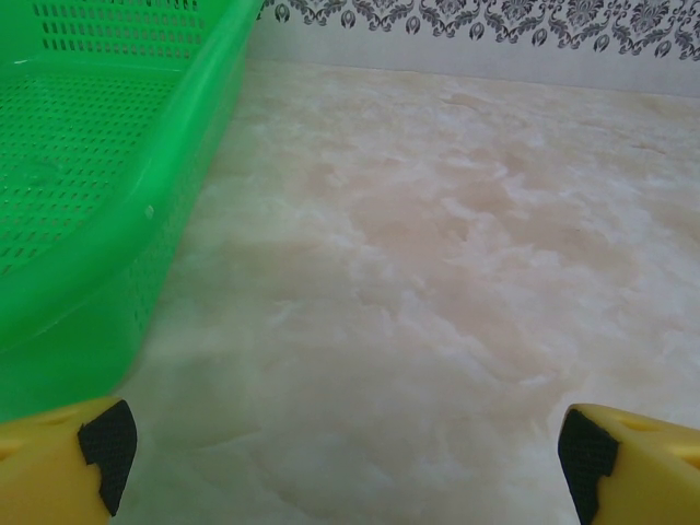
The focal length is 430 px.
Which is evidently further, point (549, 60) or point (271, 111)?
point (549, 60)

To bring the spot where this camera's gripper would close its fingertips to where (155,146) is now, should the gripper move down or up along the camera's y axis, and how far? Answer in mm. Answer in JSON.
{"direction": "up", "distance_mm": 68}

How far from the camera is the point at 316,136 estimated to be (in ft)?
1.061

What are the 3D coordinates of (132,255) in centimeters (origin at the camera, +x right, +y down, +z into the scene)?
(-5.1, -0.3, 10.3)

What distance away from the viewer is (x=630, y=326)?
0.217 metres

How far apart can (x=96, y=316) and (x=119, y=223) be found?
0.048 m

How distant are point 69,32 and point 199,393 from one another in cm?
34.4

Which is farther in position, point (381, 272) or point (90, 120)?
point (90, 120)

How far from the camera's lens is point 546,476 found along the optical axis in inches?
6.40

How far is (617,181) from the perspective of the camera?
31.1 centimetres

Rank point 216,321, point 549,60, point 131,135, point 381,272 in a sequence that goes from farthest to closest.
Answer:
point 549,60 > point 131,135 > point 381,272 > point 216,321

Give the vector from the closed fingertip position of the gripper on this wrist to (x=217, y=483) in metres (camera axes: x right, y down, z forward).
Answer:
(-0.046, 0.044, 0.059)

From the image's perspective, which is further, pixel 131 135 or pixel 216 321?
pixel 131 135

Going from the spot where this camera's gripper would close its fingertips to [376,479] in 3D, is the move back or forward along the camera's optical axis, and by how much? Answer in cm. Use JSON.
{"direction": "forward", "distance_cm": 6.4}

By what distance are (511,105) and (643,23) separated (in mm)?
144

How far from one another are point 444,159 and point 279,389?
213 millimetres

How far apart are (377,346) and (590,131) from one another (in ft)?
0.971

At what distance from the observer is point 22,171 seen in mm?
264

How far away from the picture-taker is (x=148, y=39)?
0.355 m

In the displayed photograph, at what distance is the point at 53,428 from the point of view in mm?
76

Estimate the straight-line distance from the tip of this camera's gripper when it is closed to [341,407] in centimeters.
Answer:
8.6

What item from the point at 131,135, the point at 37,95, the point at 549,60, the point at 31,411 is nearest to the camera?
the point at 31,411

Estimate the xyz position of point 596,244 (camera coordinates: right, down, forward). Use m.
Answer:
(0.154, -0.013, 0.259)

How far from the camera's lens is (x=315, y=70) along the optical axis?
1.338 feet

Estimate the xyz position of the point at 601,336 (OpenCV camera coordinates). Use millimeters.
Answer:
(128, 35, 211)

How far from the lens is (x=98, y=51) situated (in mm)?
358

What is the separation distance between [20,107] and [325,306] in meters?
0.286
